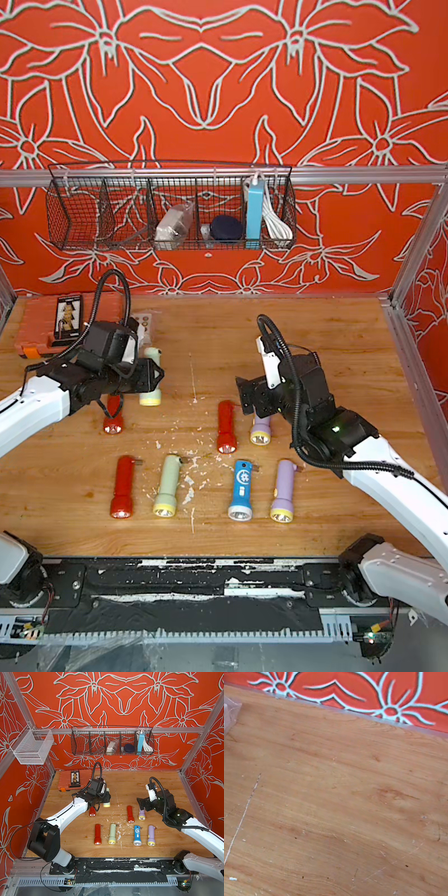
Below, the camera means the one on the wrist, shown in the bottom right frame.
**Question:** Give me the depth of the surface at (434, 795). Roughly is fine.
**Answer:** 17 in

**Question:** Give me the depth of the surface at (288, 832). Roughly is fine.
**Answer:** 14 in

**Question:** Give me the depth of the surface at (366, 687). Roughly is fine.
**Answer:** 21 in

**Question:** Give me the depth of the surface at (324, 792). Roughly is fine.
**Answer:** 16 in

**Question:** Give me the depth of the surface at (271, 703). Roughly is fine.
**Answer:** 22 in

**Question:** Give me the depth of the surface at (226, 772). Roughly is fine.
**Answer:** 17 in

